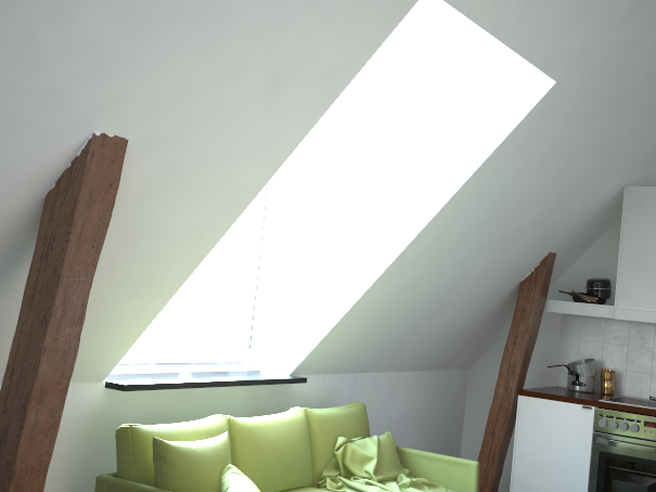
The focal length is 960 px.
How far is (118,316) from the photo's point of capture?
3.90 m

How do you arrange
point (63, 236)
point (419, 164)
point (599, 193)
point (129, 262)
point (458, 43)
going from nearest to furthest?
point (63, 236)
point (129, 262)
point (458, 43)
point (419, 164)
point (599, 193)

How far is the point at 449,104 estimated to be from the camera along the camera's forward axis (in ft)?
16.5

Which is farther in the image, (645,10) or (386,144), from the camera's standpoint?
(386,144)

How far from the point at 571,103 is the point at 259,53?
2.35 metres

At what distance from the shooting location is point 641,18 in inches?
189

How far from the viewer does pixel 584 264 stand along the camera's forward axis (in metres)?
7.08

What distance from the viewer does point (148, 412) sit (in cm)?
446

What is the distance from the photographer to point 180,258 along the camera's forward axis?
3.86 metres

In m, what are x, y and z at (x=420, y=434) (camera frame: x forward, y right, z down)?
(6.85, 0.66, 1.34)

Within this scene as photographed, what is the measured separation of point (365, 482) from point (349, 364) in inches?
40.4

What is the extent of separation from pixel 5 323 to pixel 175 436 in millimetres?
951

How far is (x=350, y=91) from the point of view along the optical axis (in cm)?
537

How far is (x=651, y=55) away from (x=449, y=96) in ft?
3.79

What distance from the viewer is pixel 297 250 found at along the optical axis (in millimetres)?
5462

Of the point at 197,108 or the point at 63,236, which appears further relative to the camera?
the point at 197,108

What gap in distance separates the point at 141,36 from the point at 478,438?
5295mm

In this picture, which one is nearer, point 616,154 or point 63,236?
point 63,236

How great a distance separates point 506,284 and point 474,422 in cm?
141

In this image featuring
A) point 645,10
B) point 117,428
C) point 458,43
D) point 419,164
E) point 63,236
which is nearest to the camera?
point 63,236

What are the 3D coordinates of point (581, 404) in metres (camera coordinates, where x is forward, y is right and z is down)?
(6.25, 1.65, 1.03)

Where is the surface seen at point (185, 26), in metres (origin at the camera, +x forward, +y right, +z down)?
(2.92, -0.43, -0.67)

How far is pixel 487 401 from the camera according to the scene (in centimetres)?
739
